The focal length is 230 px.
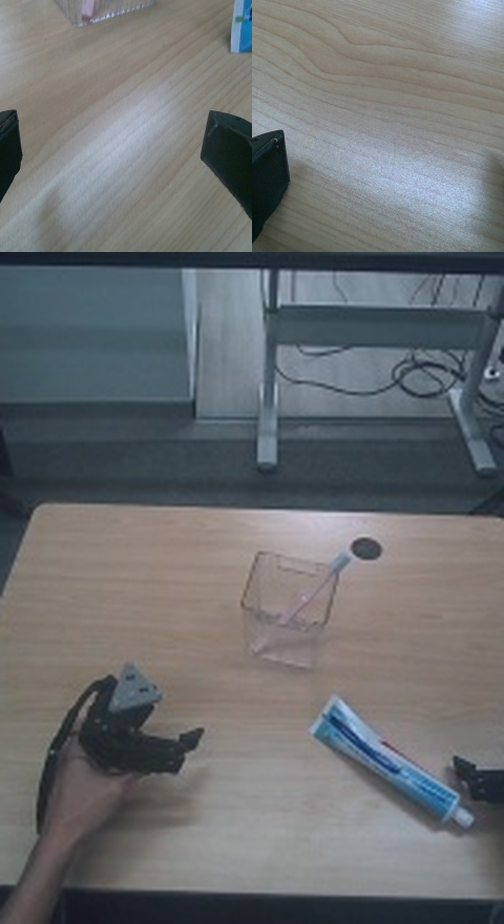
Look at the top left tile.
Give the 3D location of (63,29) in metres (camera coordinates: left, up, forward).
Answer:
(0.060, 0.091, 0.210)

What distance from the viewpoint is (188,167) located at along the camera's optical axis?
0.510 ft

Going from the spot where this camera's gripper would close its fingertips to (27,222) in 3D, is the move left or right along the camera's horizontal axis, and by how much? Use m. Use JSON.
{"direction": "left", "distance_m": 0.052}

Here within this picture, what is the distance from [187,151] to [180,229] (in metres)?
0.051

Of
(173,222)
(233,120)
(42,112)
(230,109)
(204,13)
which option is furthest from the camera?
(204,13)

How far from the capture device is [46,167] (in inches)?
5.56

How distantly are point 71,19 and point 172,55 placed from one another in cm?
9.9

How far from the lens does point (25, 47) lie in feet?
0.632

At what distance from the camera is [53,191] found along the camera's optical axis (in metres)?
0.134

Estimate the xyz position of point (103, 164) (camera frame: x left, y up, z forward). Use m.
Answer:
(0.015, -0.025, 0.148)

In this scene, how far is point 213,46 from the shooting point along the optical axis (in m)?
0.221

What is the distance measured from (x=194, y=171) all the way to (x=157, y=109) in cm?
5.2

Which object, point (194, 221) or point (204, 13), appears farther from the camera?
point (204, 13)

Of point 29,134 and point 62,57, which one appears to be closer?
point 29,134

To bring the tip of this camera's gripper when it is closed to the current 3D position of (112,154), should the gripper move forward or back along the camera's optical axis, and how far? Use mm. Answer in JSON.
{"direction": "forward", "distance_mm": 40}

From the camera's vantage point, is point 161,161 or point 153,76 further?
point 153,76

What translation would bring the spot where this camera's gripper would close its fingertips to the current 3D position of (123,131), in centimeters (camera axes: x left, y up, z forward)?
(-0.2, -0.2, 5.1)

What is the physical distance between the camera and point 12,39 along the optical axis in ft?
0.644

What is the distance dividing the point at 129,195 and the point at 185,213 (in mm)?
34

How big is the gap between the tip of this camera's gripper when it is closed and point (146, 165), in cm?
4.9

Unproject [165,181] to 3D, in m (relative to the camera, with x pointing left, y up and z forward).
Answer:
(-0.024, -0.035, 0.148)

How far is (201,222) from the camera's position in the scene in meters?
0.138

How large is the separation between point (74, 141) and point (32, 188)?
0.041 meters

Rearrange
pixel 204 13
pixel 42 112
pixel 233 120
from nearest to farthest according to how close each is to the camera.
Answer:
pixel 233 120 < pixel 42 112 < pixel 204 13

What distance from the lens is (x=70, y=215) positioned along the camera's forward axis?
0.424 feet

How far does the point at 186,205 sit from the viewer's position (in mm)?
143

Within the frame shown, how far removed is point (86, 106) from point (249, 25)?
0.525ft
